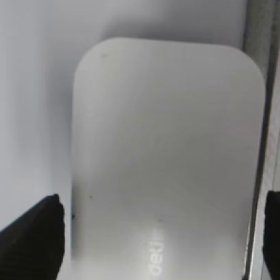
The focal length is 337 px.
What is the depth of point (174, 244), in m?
0.122
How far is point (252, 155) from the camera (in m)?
0.115
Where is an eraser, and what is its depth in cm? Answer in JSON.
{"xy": [164, 150], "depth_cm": 11.5}
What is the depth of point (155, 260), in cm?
12.4
